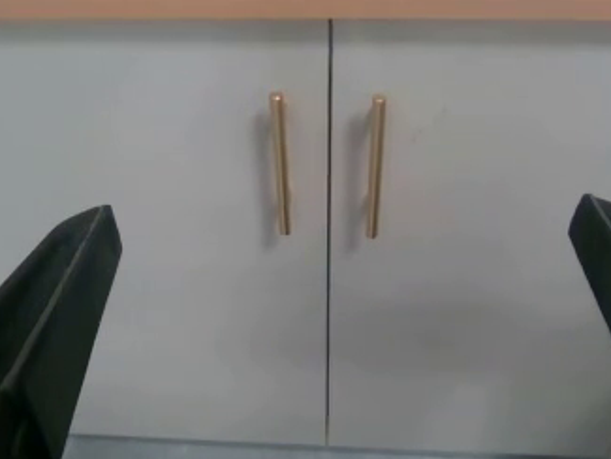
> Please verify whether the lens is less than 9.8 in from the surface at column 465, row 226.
no
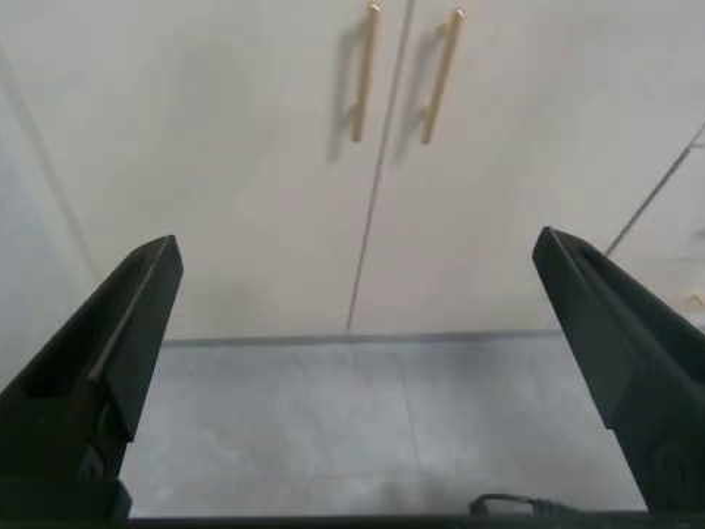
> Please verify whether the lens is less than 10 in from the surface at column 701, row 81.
no
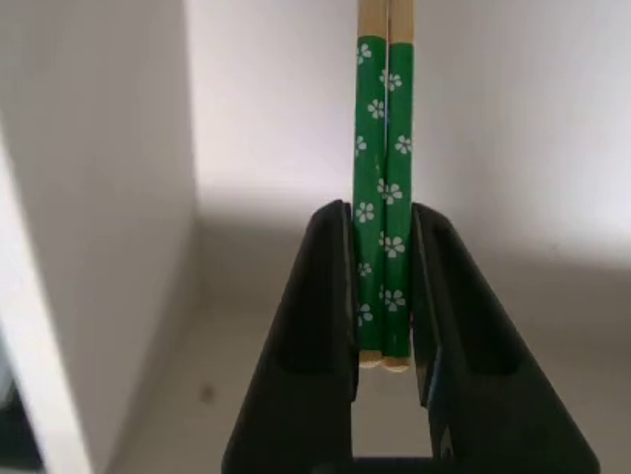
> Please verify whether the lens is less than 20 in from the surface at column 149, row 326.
yes
